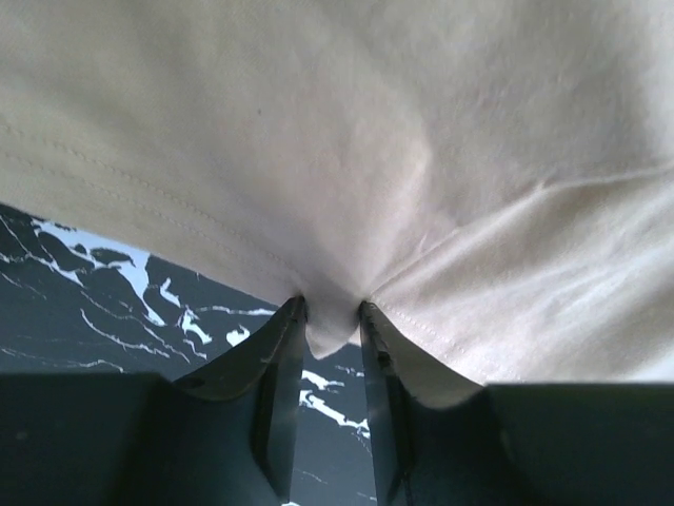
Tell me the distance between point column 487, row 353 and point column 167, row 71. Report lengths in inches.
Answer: Roughly 5.9 in in a straight line.
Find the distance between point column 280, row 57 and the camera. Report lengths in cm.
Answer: Approximately 10.0 cm.
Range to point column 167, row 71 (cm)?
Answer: Its depth is about 10.4 cm.
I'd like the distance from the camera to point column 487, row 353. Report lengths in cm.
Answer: About 16.7 cm.
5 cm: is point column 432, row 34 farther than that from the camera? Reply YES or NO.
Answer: YES
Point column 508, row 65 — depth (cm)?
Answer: Looks like 9.9 cm.
